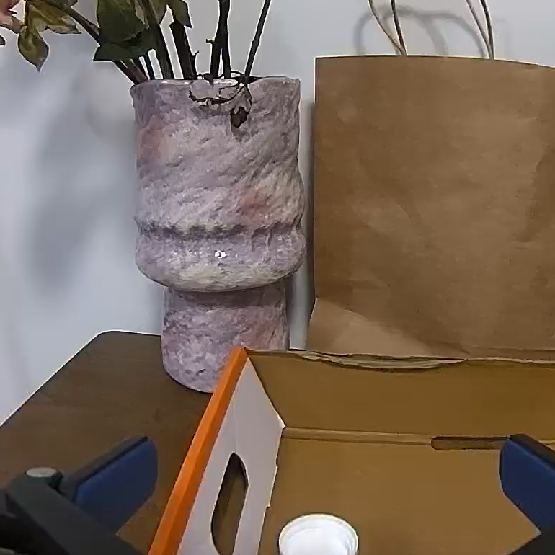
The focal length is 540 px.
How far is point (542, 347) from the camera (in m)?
0.396
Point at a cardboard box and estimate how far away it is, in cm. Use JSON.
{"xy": [387, 445], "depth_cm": 36.3}
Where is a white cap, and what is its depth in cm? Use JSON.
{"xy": [318, 545], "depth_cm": 25.6}
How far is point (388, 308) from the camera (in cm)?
42.2
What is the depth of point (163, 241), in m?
0.364
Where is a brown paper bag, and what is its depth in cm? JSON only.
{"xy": [442, 162], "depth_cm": 37.7}
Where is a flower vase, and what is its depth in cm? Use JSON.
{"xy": [218, 171], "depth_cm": 33.9}
